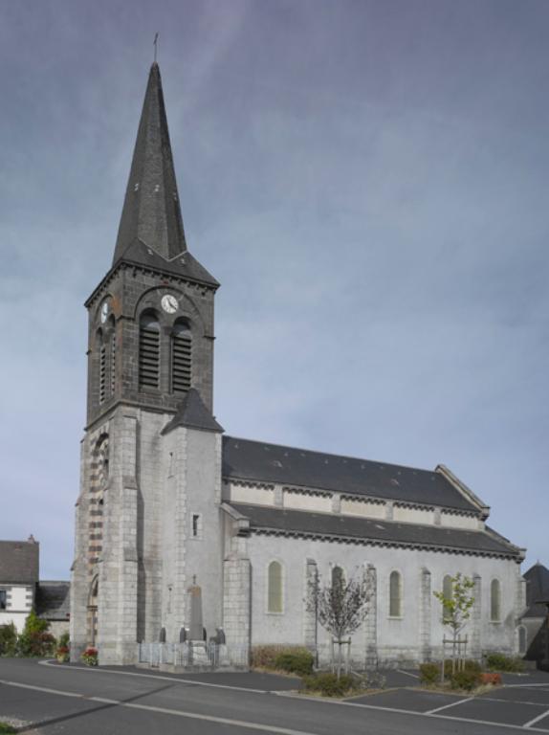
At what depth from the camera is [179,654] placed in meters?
35.2

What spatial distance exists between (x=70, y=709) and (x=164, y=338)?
26308 millimetres

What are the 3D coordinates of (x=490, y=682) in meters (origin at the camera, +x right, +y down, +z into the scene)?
(7.99, 11.68, 30.95)

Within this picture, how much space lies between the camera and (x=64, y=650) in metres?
45.4

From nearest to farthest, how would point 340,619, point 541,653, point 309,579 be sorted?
point 340,619
point 309,579
point 541,653

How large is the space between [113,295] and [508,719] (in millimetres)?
30843

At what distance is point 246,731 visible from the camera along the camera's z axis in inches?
703

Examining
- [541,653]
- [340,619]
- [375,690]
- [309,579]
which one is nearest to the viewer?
[375,690]

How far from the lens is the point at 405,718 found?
21.3 meters

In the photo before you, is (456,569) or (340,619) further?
(456,569)

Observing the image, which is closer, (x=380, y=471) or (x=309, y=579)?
(x=309, y=579)

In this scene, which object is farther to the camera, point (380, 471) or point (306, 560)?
point (380, 471)

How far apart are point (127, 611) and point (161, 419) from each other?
974cm

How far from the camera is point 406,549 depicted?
150 feet

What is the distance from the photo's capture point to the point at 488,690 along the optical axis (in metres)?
29.4

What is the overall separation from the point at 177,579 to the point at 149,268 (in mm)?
16701

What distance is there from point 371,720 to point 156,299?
2919cm

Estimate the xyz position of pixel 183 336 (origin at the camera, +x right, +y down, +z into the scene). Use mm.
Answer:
(-5028, -1711, 45969)

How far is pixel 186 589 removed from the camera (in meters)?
38.6

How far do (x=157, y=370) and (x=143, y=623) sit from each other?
42.1ft

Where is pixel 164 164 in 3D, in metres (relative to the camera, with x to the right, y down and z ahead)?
(-6.48, -12.02, 49.41)

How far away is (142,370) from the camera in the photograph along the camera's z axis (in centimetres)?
4394

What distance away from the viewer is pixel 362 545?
44.1 meters
